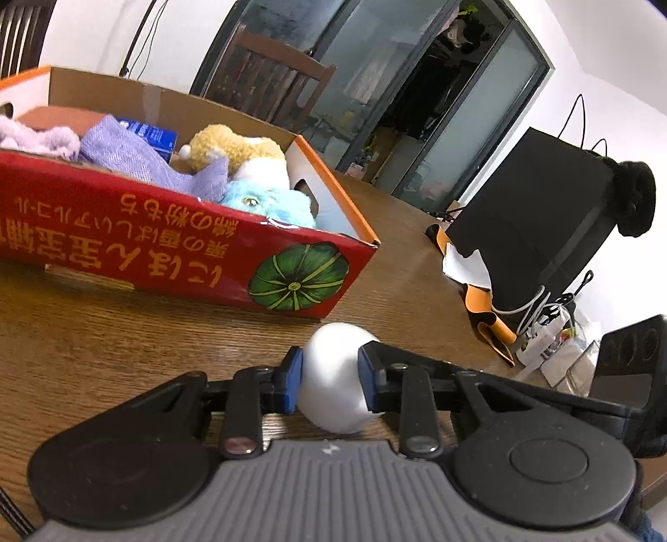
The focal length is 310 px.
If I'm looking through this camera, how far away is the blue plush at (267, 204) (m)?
about 0.206m
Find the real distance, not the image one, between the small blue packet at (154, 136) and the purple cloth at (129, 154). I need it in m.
about 0.089m
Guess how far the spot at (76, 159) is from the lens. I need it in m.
about 0.148m
